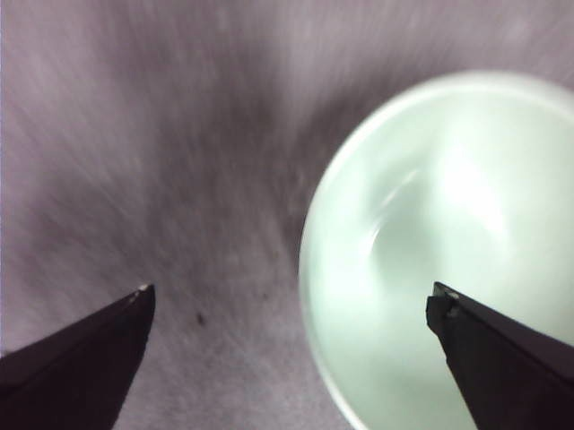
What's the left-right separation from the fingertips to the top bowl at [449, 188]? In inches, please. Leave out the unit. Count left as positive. -2.9
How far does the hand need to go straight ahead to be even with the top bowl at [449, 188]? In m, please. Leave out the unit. 0.068
